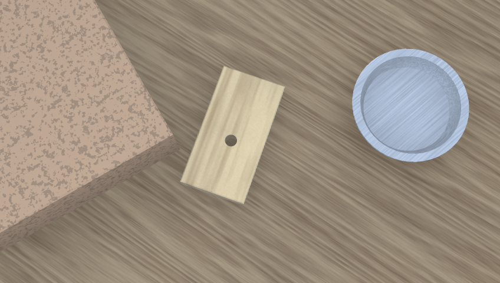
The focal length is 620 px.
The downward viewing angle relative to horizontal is 78 deg.
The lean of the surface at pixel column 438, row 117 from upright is 90 deg.
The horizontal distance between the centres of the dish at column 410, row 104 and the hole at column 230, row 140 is 8.9cm.
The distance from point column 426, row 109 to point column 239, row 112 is 9.3cm.
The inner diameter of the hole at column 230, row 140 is 0.6cm.
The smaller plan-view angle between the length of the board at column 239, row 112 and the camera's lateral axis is 71 deg.
